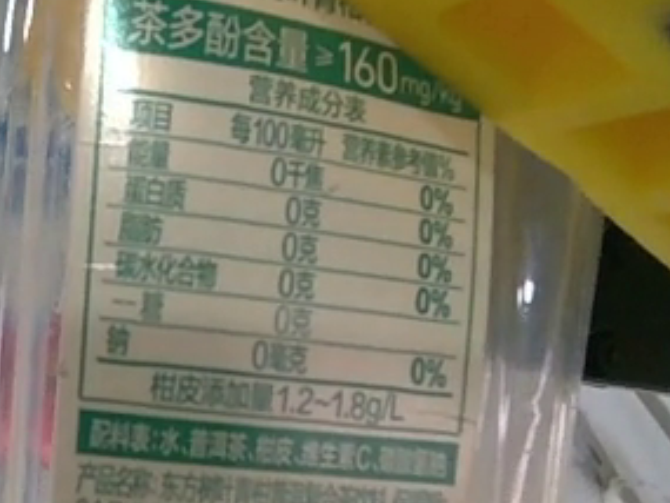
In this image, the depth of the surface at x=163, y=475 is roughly 6.5 cm.
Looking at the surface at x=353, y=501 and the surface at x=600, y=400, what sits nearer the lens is the surface at x=353, y=501.
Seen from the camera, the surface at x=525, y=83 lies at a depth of 6.7 cm.
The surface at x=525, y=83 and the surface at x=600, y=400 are 51.4 cm apart.
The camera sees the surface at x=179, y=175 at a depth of 6.5 cm.
